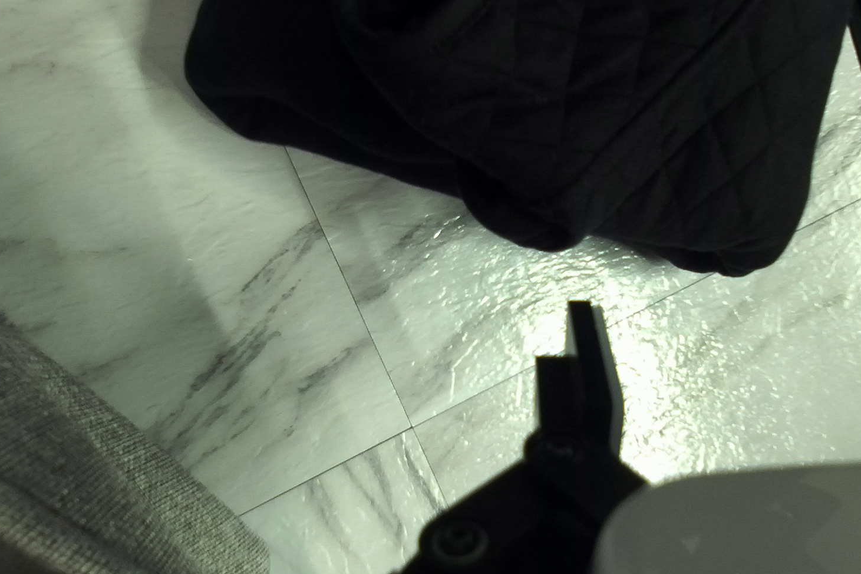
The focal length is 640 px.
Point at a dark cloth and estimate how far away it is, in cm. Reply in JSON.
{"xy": [610, 118], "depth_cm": 19.8}
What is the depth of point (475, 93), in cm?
17.6
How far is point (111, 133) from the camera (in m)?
0.227
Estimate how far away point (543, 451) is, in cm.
10.1
